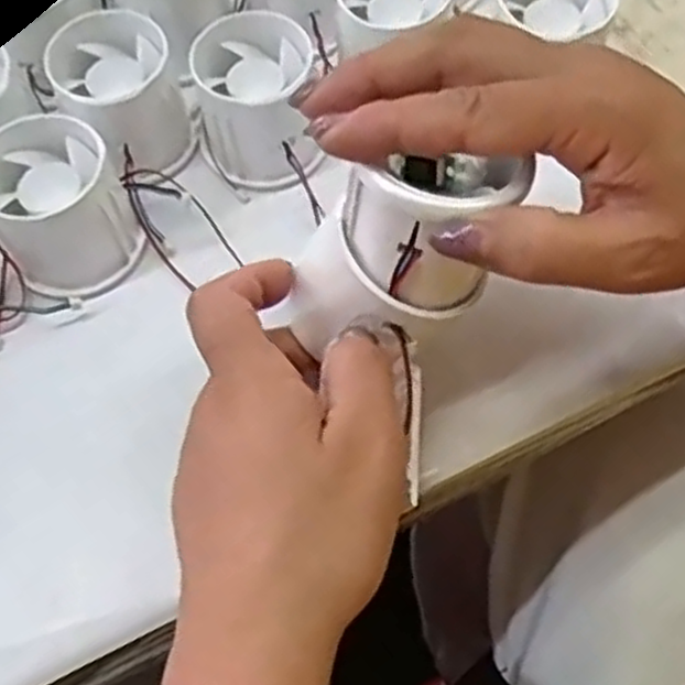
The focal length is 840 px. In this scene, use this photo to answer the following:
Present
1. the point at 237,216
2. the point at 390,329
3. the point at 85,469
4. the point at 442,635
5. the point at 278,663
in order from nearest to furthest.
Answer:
the point at 278,663 → the point at 390,329 → the point at 85,469 → the point at 237,216 → the point at 442,635

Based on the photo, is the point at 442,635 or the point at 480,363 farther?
the point at 442,635

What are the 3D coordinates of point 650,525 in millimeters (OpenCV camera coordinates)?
(147, 88, 398)

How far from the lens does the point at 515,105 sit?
0.23 m

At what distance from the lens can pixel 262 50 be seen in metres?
0.36

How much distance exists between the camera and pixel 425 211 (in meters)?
0.24

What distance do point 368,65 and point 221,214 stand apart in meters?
0.14

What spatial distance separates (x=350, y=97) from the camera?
25.5cm

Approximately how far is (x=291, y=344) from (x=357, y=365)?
70mm

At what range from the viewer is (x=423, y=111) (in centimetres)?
23.3

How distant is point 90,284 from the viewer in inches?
13.79

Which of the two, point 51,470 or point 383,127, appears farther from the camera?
point 51,470

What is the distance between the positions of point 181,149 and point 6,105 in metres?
0.07

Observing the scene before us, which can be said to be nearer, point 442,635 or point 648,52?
point 648,52

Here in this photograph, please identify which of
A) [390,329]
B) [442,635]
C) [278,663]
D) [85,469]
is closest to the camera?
[278,663]

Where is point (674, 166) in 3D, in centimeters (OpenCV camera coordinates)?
(9.2, -4.9, 23.2)

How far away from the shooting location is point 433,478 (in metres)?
0.32

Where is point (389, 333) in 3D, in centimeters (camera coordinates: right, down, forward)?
(1.6, -0.3, 28.5)

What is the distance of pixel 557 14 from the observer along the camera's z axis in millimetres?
367

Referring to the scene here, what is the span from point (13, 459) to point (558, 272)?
0.22 m

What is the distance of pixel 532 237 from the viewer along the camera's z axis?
23.4 centimetres

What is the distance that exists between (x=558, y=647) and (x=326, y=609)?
0.24 m

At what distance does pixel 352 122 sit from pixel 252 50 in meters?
0.14
